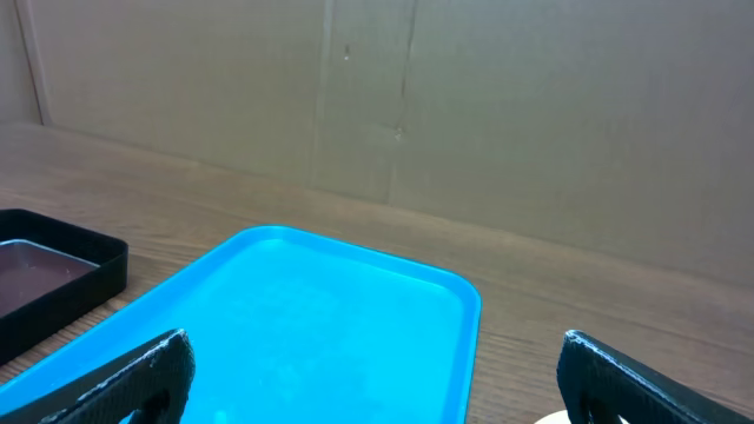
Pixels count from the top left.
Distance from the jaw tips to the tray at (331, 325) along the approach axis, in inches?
8

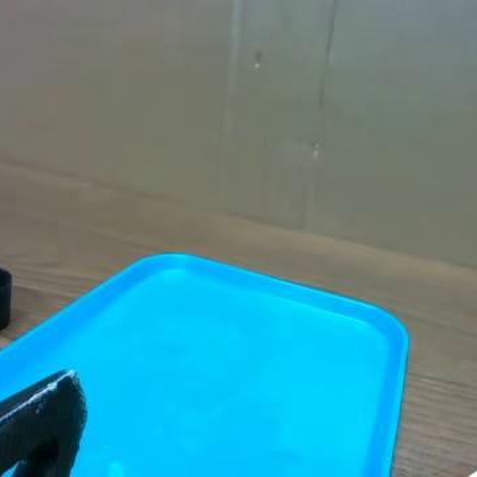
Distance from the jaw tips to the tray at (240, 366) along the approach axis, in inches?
8

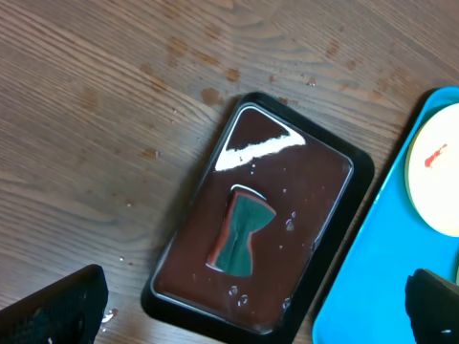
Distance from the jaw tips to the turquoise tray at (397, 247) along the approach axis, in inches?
11

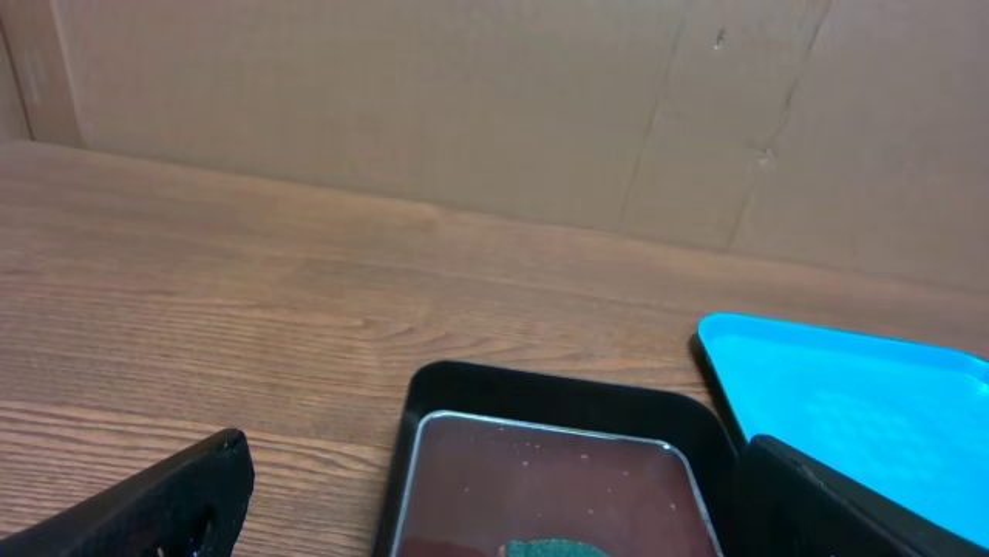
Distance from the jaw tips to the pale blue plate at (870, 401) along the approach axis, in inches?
10

